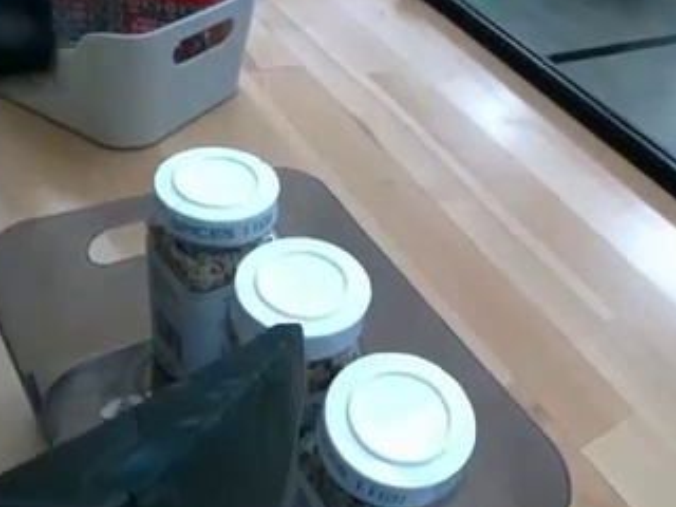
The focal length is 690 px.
From this photo, how wide is the white lid at <396, 423>? I'd say 43 mm.
I'd like the distance from the camera to the white lid at <396, 423>. 196 mm.
